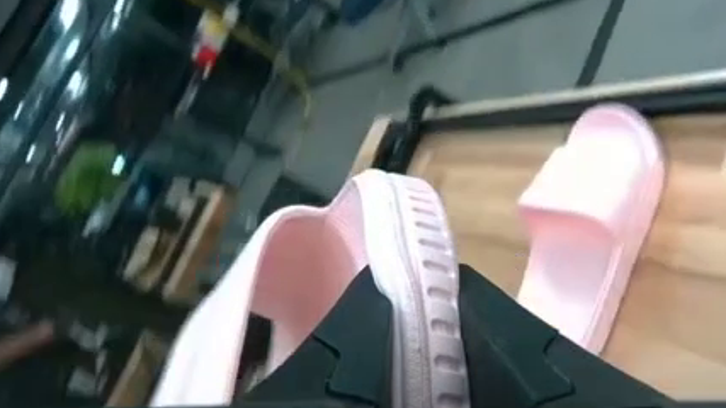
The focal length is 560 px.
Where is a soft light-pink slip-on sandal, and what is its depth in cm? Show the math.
Location: (589, 203)
Edge pixels: (523, 196), (642, 241)
Size in the image = sqrt((642 - 523)^2 + (241 - 196)^2) = 127 px
Actual size ≈ 9.8 cm
Depth = focal length * actual size / size in the image = 560 * 9.8 / 127 = 43.2 cm
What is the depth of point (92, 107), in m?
4.52
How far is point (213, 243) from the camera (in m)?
1.72
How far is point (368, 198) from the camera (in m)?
0.12
